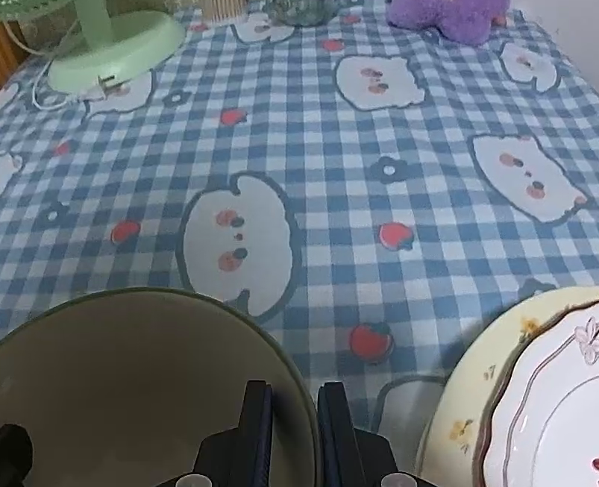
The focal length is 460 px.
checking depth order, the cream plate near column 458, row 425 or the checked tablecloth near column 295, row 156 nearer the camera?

It's the cream plate.

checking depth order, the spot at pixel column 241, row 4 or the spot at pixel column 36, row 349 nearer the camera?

It's the spot at pixel column 36, row 349.

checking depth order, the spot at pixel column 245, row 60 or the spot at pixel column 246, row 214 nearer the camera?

It's the spot at pixel column 246, row 214.

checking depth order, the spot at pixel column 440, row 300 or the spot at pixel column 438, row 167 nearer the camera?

It's the spot at pixel column 440, row 300.

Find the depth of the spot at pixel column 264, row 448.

That's 0.088 m.

